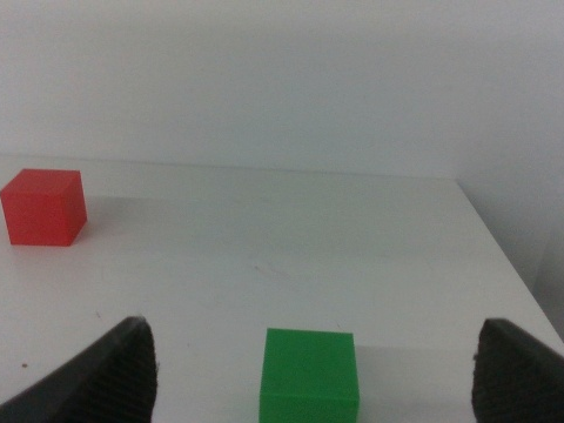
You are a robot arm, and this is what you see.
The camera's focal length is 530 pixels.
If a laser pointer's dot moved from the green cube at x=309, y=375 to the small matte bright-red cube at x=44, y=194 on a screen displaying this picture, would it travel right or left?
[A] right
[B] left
B
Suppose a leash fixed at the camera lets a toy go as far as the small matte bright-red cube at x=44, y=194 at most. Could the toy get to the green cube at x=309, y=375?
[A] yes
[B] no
A
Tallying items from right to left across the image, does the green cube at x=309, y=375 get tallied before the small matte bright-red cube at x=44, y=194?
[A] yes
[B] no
A
